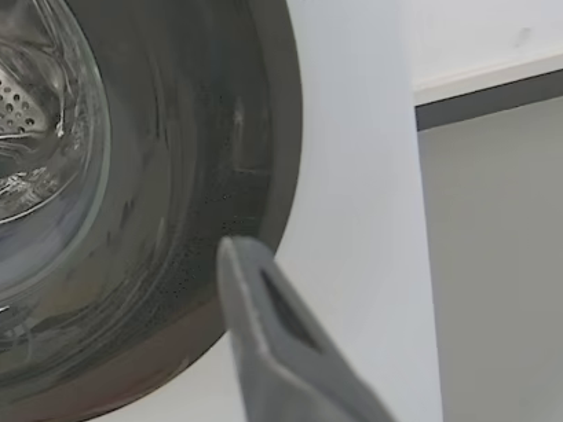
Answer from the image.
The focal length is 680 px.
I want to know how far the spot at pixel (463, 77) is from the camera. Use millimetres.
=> approx. 1084 millimetres
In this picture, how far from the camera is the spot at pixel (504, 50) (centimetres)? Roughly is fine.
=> approx. 107 centimetres
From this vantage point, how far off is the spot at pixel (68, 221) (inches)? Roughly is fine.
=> approx. 17 inches
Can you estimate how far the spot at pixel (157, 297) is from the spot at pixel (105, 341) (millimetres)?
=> approx. 54 millimetres
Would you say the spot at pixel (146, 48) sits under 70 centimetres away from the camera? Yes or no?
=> yes
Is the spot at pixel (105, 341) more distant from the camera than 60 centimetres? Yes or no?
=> no
